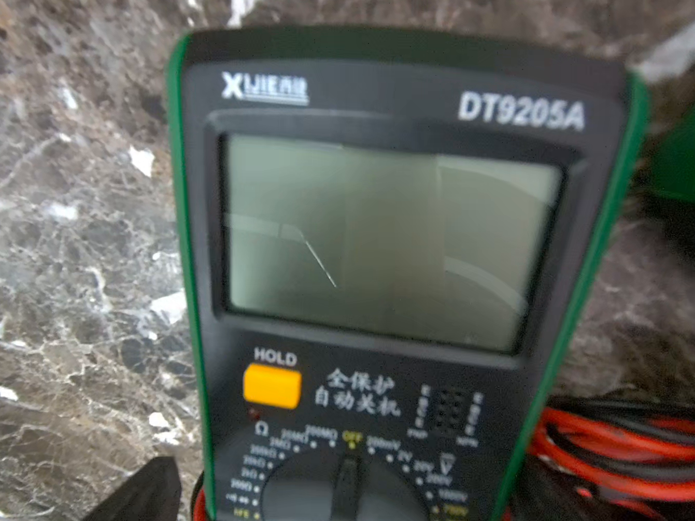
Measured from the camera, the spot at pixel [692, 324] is 9.4 cm away.
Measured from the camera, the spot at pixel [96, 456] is 14.0 cm away.
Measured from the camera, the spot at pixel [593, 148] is 5.9 cm away.
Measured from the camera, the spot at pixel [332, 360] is 7.4 cm away.
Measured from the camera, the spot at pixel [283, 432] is 8.1 cm away.
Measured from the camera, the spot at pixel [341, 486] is 8.2 cm away.
